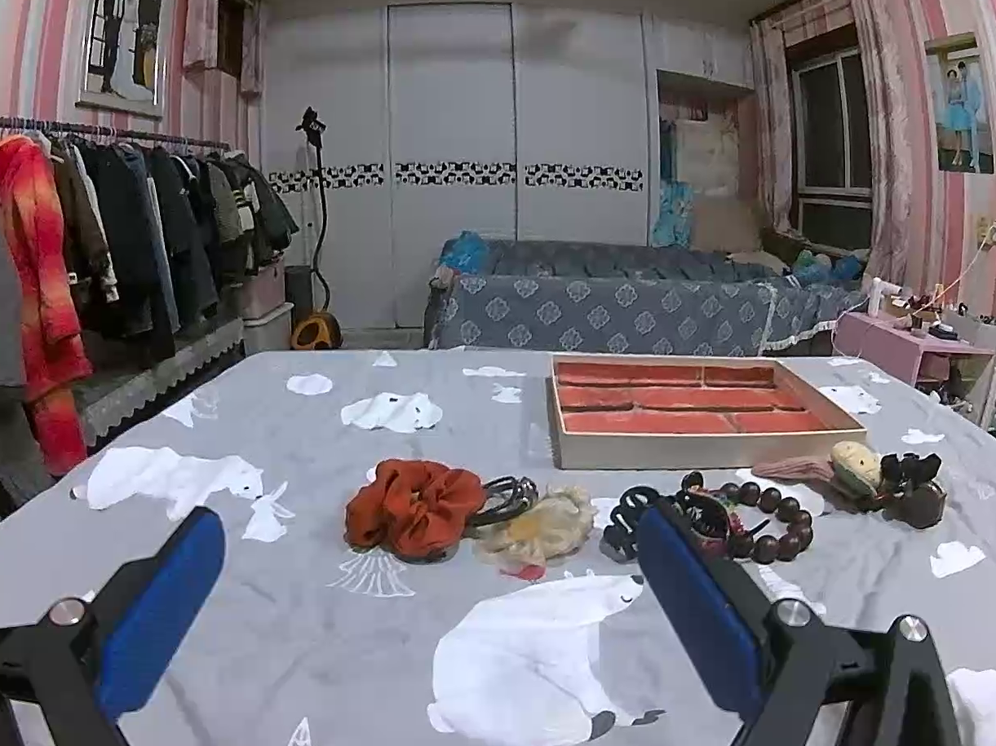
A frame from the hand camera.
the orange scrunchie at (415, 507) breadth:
7.5 centimeters
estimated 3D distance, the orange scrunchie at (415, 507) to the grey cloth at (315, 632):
10.9 centimeters
